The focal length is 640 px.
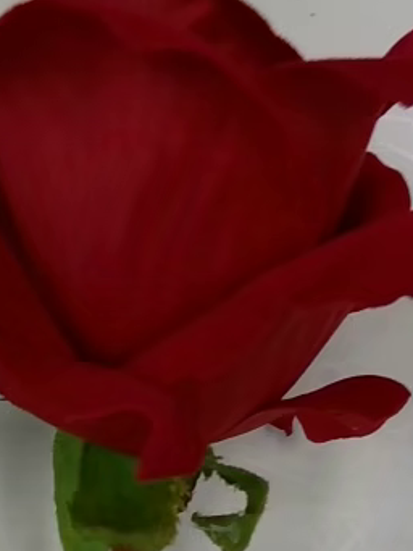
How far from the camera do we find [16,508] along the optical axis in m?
0.128

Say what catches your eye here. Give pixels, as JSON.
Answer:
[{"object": "red rose", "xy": [149, 202]}]

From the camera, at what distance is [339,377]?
0.137 m

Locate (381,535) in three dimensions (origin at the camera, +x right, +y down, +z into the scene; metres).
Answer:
(0.039, 0.057, 0.136)

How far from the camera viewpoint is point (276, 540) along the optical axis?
13.3 centimetres

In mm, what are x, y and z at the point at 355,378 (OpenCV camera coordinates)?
(32, 22, 135)

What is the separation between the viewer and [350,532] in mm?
135

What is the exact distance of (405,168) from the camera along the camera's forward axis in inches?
5.55

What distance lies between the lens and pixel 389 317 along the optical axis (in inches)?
5.47

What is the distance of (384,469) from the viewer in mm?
137

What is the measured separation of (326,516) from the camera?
13.5 centimetres
